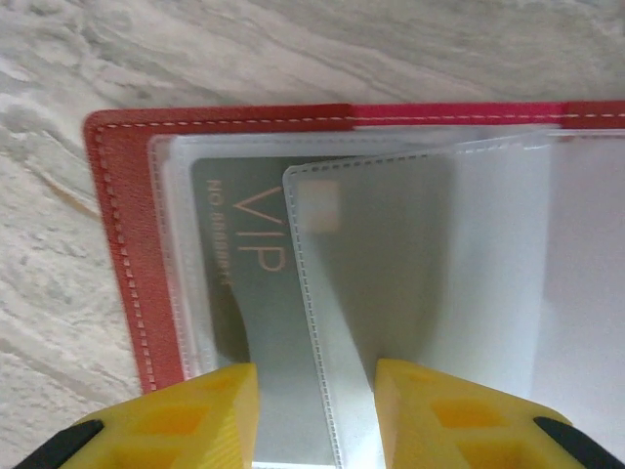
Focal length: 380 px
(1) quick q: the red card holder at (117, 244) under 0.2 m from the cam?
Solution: yes
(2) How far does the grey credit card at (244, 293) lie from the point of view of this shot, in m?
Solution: 0.094
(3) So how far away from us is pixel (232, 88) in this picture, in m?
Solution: 0.085
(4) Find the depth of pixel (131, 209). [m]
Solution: 0.095
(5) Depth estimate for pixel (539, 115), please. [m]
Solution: 0.080
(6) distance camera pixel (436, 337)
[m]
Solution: 0.093
